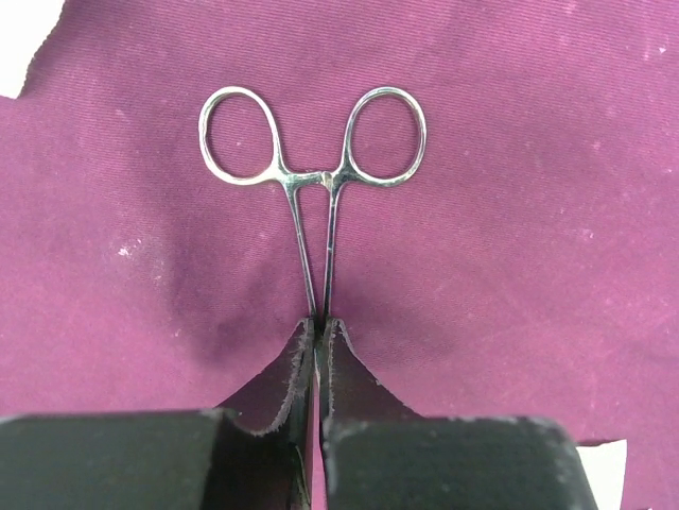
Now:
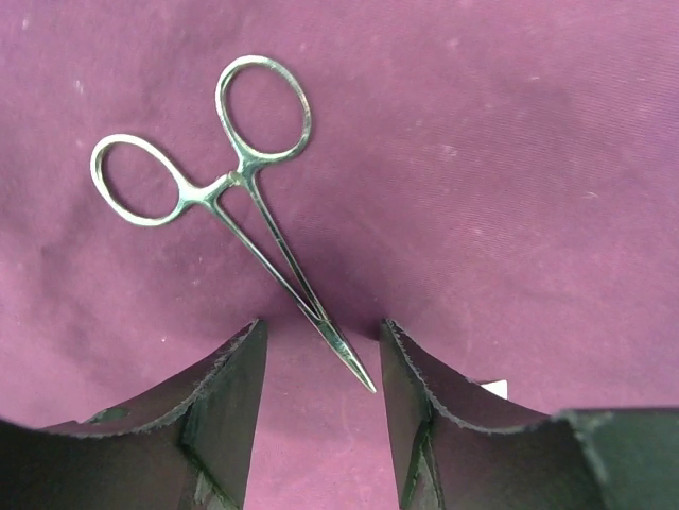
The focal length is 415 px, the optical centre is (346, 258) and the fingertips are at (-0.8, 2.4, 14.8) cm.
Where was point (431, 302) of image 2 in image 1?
[558, 365]
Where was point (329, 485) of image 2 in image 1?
out of view
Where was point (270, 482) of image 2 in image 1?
out of view
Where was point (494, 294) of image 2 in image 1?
[619, 358]
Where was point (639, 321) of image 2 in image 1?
out of view
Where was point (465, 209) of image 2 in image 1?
[597, 283]
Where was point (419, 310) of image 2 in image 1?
[546, 373]
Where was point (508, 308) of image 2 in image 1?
[631, 371]
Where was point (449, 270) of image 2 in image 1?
[577, 336]
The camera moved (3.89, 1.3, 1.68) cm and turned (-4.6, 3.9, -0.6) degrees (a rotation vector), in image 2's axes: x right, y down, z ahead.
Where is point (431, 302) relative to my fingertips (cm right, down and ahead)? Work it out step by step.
In image 1: (558, 365)
Lens distortion: small
Without the rotation = (558, 365) rotated by (4.6, -3.9, 0.6) degrees = (519, 329)
Shift in x = 519 - 431 = 88 px
Pixels from centre = 519 - 346 = 173 px
Depth = (focal length · move right - pixels from centre · move ahead) / shift = (415 · 3.89 - 173 · 1.68) / 88 = (1614.35 - 290.64) / 88 = 1323.71 / 88 = 15.0 cm
Right of the camera = (x - centre x) · depth / focal length = (431 - 346) · 15.0 / 415 = 3.1 cm
Down from the camera = (y - centre y) · depth / focal length = (302 - 258) · 15.0 / 415 = 1.6 cm
Offset = (right, down, depth) - fingertips = (3.1, 1.6, 15.0) - (-0.8, 2.4, 14.8) = (3.9, -0.8, 0.2) cm
Would closing now pinch that exact spot? maybe
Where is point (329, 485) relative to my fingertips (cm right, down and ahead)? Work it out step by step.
In image 1: out of view, so can't triangulate
Depth ≈ 19.6 cm
Right of the camera = (x - centre x) · depth / focal length = (329 - 346) · 19.6 / 415 = -0.8 cm
Down from the camera = (y - centre y) · depth / focal length = (485 - 258) · 19.6 / 415 = 10.7 cm
Offset = (right, down, depth) - fingertips = (-0.8, 10.7, 19.6) - (-0.8, 2.4, 14.8) = (0.0, 8.3, 4.8) cm
Would closing now pinch that exact spot? no
